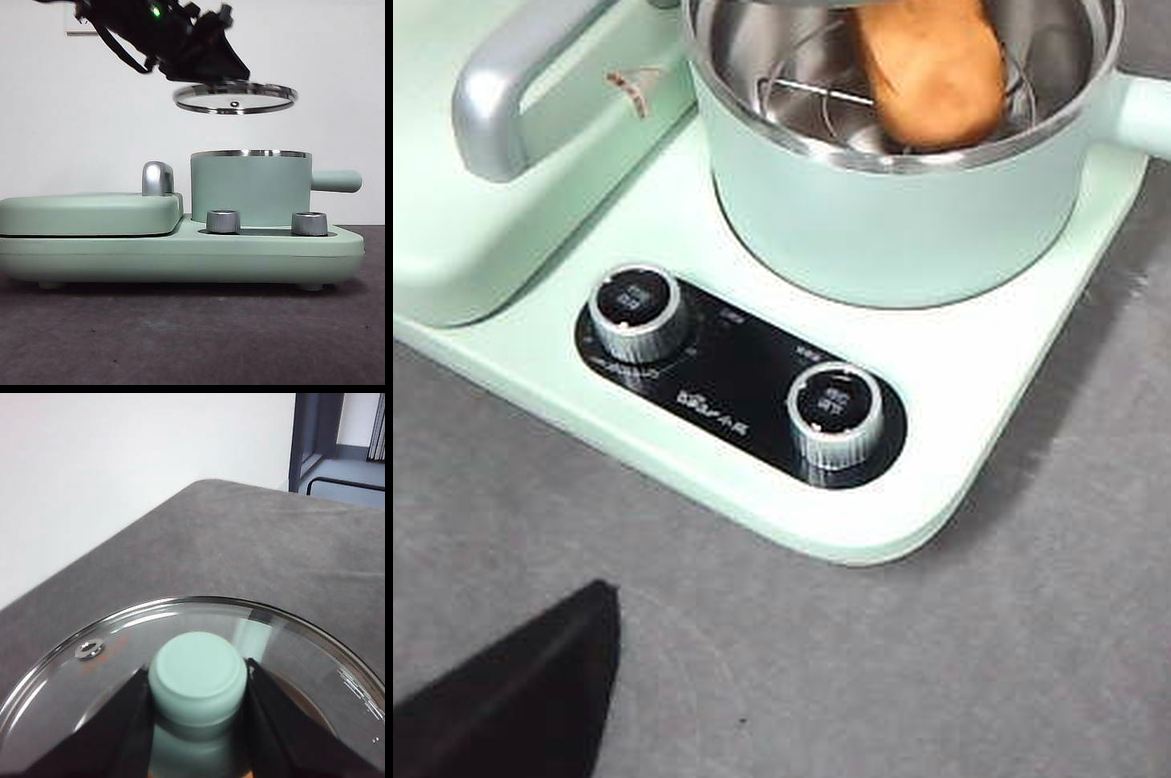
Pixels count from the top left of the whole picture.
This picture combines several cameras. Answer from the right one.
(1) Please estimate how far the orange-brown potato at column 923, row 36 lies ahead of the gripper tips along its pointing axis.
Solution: Measured along the approach axis, the fingertips are short of the orange-brown potato at column 923, row 36 by 282 millimeters.
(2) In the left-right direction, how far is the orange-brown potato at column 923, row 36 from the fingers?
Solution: Lining my fingers up with the orange-brown potato at column 923, row 36 takes a sideways move of 7 millimeters to the right.
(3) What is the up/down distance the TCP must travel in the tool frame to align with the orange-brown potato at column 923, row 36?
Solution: Viewed through the wrist-mounted camera, the orange-brown potato at column 923, row 36 is displaced vertically from the gripper's boresight by 43 millimeters up.
